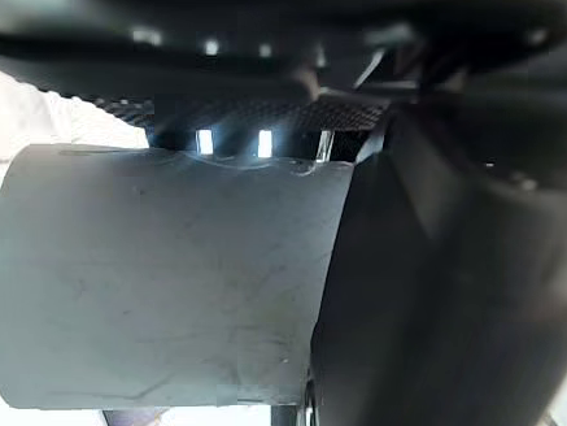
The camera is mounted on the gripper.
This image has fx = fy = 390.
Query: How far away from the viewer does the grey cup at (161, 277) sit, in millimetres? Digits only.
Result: 77
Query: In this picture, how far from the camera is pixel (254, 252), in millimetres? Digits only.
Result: 80
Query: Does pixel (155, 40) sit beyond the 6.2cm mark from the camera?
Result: no
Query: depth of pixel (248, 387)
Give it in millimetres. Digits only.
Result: 82
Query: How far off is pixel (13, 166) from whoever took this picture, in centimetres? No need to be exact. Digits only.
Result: 8
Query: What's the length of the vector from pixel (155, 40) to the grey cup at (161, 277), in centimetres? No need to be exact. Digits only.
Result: 5
